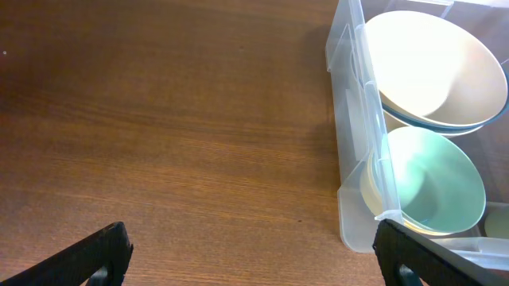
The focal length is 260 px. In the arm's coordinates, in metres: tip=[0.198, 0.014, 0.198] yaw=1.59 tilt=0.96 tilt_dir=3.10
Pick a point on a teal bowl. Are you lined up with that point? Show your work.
Teal bowl: at (439, 181)
Going straight down, the gripper lands at: (235, 267)
Error right in the image ≈ 0.241 m
Error up in the image ≈ 0.094 m
Image right, in the arm's axes = (cos(yaw), sin(yaw)) = (cos(1.59), sin(1.59)) = (-0.019, 1.000)
Image up, in the arm's axes = (-sin(yaw), cos(yaw)) = (-1.000, -0.019)
Move = error right * image right + error up * image up = 0.241 * (-0.019, 1.000) + 0.094 * (-1.000, -0.019) = (-0.099, 0.239) m
Goal = tip + move = (0.198, 0.014) + (-0.099, 0.239) = (0.099, 0.253) m
Length of the move = sqrt((-0.099)^2 + 0.239^2) = 0.259 m
Lined up (within 0.02 m)? 0.259 >= 0.02, so no
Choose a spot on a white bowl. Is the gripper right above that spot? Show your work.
White bowl: at (441, 76)
Going straight down, the gripper lands at: (235, 267)
Error right in the image ≈ 0.306 m
Error up in the image ≈ 0.270 m
Image right, in the arm's axes = (cos(yaw), sin(yaw)) = (cos(1.59), sin(1.59)) = (-0.019, 1.000)
Image up, in the arm's axes = (-sin(yaw), cos(yaw)) = (-1.000, -0.019)
Move = error right * image right + error up * image up = 0.306 * (-0.019, 1.000) + 0.270 * (-1.000, -0.019) = (-0.276, 0.301) m
Goal = tip + move = (0.198, 0.014) + (-0.276, 0.301) = (-0.078, 0.315) m
Length of the move = sqrt((-0.276)^2 + 0.301^2) = 0.408 m
Lined up (within 0.02 m)? 0.408 >= 0.02, so no
